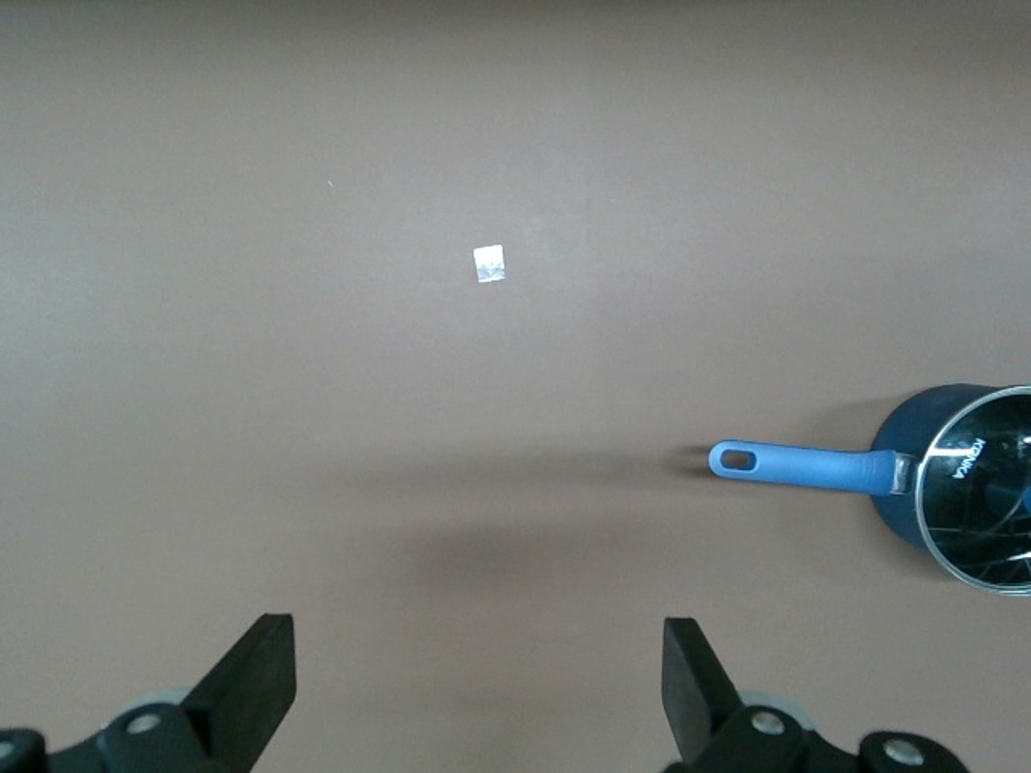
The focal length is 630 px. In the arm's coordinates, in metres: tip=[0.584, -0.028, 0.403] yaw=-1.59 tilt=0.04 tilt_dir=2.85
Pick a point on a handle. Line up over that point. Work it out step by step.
Handle: pixel (807, 467)
Going straight down, the gripper lands at: (513, 406)
Offset right in the picture ≈ 0.231 m
Offset up in the picture ≈ -0.040 m
Picture right, in the arm's axes = (cos(yaw), sin(yaw)) = (cos(-1.59), sin(-1.59)) = (-0.019, -1.000)
Picture up, in the arm's axes = (-sin(yaw), cos(yaw)) = (1.000, -0.019)
Move = offset right × picture right + offset up × picture up = 0.231 × (-0.019, -1.000) + (-0.040) × (1.000, -0.019) = (-0.044, -0.230) m
Target = tip + move = (0.584, -0.028) + (-0.044, -0.230) = (0.540, -0.258) m
Length of the move = √((-0.044)² + (-0.230)²) = 0.234 m
Lined up before the move (within 0.02 m)? 0.234 ≥ 0.02, so no
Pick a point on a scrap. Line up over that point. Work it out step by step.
Scrap: pixel (488, 266)
Going straight down, the gripper lands at: (513, 406)
Offset right in the picture ≈ -0.020 m
Offset up in the picture ≈ 0.127 m
Picture right, in the arm's axes = (cos(yaw), sin(yaw)) = (cos(-1.59), sin(-1.59)) = (-0.019, -1.000)
Picture up, in the arm's axes = (-sin(yaw), cos(yaw)) = (1.000, -0.019)
Move = offset right × picture right + offset up × picture up = -0.020 × (-0.019, -1.000) + 0.127 × (1.000, -0.019) = (0.127, 0.018) m
Target = tip + move = (0.584, -0.028) + (0.127, 0.018) = (0.711, -0.010) m
Length of the move = √(0.127² + 0.018²) = 0.128 m
Lined up before the move (within 0.02 m)? 0.128 ≥ 0.02, so no
